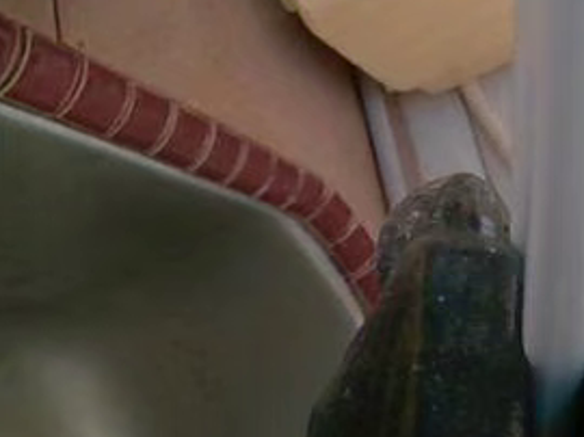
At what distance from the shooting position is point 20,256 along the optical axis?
0.31m

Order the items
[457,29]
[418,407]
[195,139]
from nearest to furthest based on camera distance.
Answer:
[418,407] → [195,139] → [457,29]

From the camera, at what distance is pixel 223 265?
0.35 metres

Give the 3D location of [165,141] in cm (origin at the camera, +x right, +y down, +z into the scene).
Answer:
(-3.8, -2.4, 27.4)

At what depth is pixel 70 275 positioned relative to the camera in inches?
13.10

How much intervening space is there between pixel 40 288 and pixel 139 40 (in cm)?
11.5

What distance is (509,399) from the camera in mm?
61

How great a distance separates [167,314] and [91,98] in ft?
0.47

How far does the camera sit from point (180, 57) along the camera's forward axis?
0.938 ft

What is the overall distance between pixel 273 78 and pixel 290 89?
13mm

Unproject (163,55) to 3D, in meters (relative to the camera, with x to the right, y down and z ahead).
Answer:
(-0.040, -0.052, 0.277)

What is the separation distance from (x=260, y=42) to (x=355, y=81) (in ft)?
0.30

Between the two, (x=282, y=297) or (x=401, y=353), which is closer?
(x=401, y=353)

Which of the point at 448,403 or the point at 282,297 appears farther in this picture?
the point at 282,297

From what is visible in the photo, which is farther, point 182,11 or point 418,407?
point 182,11

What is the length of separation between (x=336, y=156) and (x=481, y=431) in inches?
12.55

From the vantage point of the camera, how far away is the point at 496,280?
2.68 inches

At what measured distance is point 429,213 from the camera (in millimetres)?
83

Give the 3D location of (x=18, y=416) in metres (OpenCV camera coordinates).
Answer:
(-0.108, 0.079, 0.375)

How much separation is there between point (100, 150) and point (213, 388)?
0.15 metres

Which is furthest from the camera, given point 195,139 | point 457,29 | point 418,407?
point 457,29

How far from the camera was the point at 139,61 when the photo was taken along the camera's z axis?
26.5 centimetres

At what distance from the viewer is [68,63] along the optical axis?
233 millimetres
